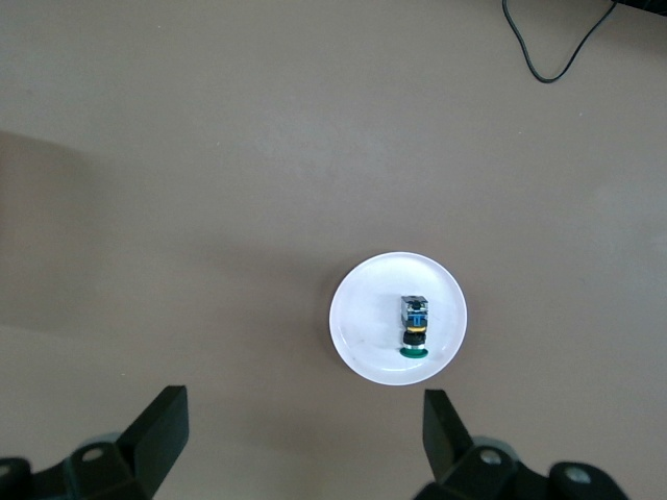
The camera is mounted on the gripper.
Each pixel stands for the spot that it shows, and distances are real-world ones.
Prompt: If I drew a straight line from pixel (237, 369) to pixel (132, 150), how long would it be? Tell me briefly.
Response: Just about 32.8 cm.

Prompt: Estimate depth: pixel (495, 368). Tell me briefly.
Response: Somewhere near 57.1 cm.

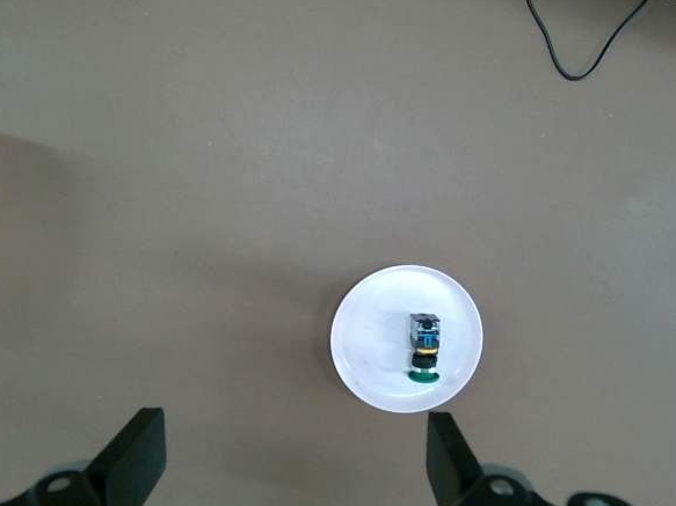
Prompt: If I drew a straight line from pixel (194, 85) to pixel (464, 387), how long would it be? Tell me briefly.
Response: Just about 49.8 cm.

Prompt: Estimate depth: pixel (462, 199). Tell me briefly.
Response: Somewhere near 54.7 cm.

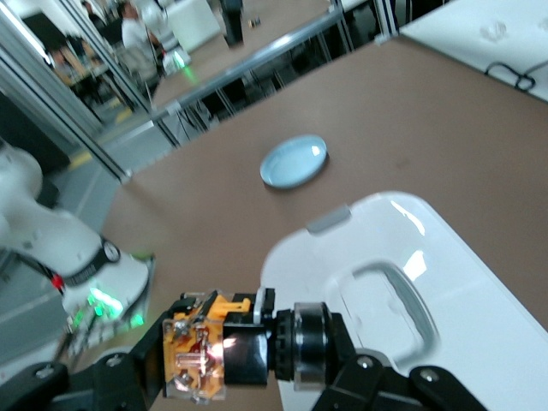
Prompt: If I drew a straight line from pixel (394, 339) to pixel (85, 387), how long would it be? Tell me briefly.
Response: Just about 28.3 cm.

Prompt: Estimate depth: pixel (475, 63). Tell me briefly.
Response: Somewhere near 83.2 cm.

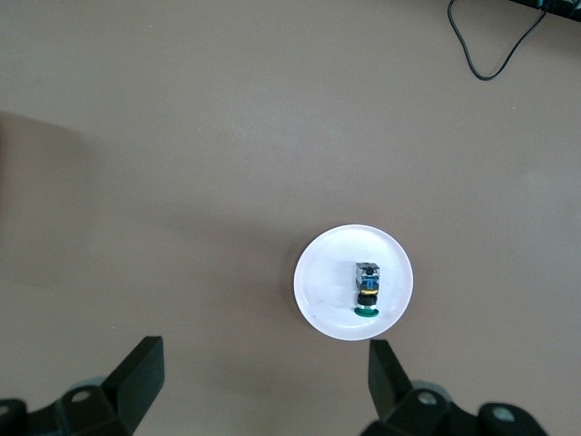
Prompt: If I drew a straight line from pixel (404, 97) to pixel (158, 220), how long would it be? Tell me briefly.
Response: Just about 42.3 cm.

Prompt: Estimate depth: pixel (115, 381). Tell me briefly.
Response: Somewhere near 11.5 cm.

